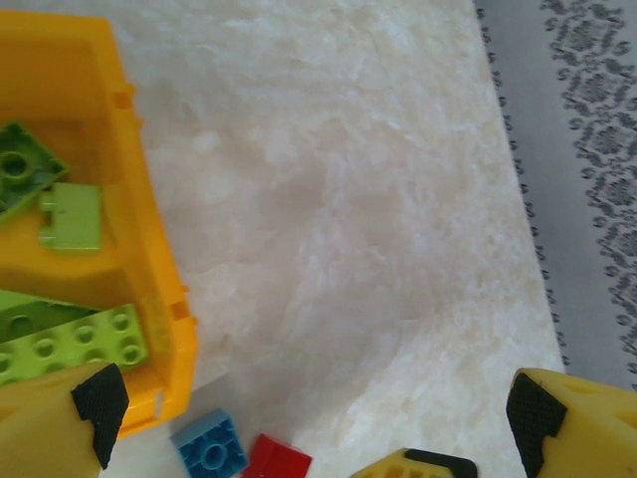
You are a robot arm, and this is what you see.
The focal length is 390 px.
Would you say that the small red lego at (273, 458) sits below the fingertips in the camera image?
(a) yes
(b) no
a
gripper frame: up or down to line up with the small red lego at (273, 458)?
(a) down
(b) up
a
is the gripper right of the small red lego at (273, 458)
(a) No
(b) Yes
b
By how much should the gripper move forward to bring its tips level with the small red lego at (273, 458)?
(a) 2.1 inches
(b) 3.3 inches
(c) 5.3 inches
b
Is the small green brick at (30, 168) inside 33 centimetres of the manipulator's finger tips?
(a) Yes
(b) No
a
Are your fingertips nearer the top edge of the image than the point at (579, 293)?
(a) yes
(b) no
b
